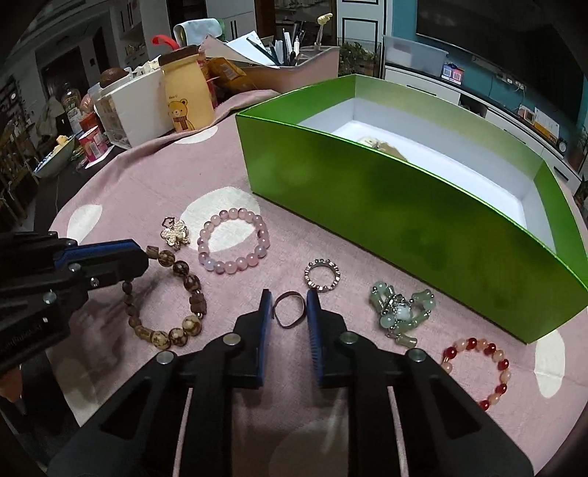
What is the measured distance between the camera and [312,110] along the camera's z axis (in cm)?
20.5

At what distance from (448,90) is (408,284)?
1.793 m

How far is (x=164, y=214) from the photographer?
0.609 ft

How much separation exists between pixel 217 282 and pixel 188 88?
286 mm

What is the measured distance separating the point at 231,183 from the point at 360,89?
0.695 feet

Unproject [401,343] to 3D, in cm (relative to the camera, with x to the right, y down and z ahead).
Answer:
(6.3, 6.0, 10.7)

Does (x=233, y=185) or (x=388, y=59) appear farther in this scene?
(x=388, y=59)

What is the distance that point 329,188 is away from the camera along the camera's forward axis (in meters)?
0.134

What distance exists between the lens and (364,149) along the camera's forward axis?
9.9 cm

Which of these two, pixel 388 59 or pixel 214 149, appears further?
pixel 388 59

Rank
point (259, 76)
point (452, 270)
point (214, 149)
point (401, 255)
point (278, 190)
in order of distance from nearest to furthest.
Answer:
1. point (452, 270)
2. point (401, 255)
3. point (278, 190)
4. point (214, 149)
5. point (259, 76)

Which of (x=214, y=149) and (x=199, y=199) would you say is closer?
(x=199, y=199)

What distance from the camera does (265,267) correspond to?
0.483ft

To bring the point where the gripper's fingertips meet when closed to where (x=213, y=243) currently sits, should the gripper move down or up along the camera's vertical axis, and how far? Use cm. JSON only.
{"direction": "up", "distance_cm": 3.3}

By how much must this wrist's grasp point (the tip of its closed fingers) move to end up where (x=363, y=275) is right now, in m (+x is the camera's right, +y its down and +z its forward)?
(0.046, -0.012, 0.010)

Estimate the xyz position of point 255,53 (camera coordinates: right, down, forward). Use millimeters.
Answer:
(-63, -331, 302)

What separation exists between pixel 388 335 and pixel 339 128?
252 mm

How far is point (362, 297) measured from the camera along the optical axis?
0.130 metres

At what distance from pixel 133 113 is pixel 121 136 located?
0.258 feet

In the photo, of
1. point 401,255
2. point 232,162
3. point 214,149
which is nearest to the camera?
point 401,255

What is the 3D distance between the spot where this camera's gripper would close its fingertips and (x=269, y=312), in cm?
2.3

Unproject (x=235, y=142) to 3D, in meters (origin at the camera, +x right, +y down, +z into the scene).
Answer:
(-0.070, -0.119, 0.260)

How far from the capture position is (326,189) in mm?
135

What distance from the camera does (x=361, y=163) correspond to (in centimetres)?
10.6

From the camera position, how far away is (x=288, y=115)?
18.1 centimetres

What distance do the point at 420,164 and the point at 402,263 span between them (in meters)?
0.145

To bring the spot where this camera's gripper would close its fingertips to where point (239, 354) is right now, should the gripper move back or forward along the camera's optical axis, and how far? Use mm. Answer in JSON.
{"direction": "back", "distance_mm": 56}
